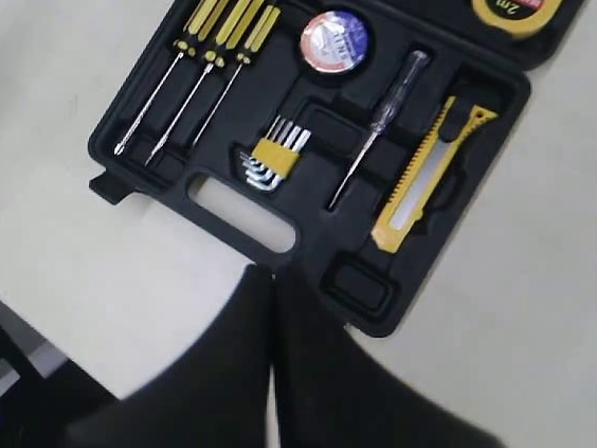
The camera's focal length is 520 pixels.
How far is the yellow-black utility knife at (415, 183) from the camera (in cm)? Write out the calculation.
True size ≈ 12.5 cm
Opposite edges: (373, 240), (474, 105)
Apparent size = √((474 - 373)² + (240 - 105)²) = 169 px
Depth = focal length × true size / apparent size = 520 × 12.5 / 169 = 38.5 cm
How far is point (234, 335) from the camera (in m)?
0.084
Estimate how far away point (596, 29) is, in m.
0.397
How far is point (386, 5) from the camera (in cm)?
40.0
